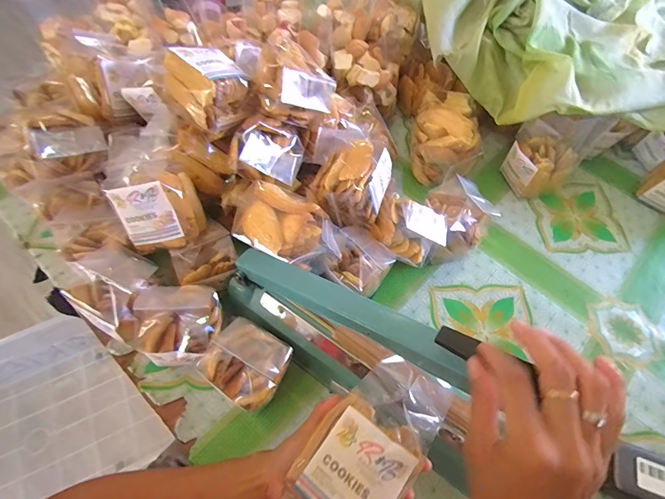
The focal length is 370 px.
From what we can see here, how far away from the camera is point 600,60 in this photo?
572 millimetres

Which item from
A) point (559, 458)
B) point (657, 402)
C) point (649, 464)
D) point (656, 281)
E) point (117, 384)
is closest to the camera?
point (559, 458)

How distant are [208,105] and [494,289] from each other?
481 millimetres

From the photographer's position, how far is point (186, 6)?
2.020 feet

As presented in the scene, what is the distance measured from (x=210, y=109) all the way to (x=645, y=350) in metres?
0.678

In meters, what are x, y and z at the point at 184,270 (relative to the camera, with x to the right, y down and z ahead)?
(-0.185, 0.026, 0.463)

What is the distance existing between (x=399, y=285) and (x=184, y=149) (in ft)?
1.186

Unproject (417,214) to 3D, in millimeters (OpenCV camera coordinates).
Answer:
(114, -46, 492)

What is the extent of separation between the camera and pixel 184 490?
0.365 m

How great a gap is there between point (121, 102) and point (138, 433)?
87.2cm

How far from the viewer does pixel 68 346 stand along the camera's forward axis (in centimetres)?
104.8

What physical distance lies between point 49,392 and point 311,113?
43.69 inches

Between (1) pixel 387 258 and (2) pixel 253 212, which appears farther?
(1) pixel 387 258

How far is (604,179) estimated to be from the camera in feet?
2.244

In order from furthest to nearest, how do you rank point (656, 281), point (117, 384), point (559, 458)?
1. point (117, 384)
2. point (656, 281)
3. point (559, 458)

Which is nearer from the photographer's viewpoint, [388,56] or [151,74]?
[151,74]

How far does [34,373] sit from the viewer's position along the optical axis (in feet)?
3.515

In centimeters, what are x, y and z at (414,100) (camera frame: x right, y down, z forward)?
(15.8, -28.7, 71.3)

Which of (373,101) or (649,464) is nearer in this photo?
(649,464)

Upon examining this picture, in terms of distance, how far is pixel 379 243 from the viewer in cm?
49.5

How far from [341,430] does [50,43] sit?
2.366 ft

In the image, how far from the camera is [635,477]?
0.403 metres

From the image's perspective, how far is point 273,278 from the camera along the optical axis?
0.426 m
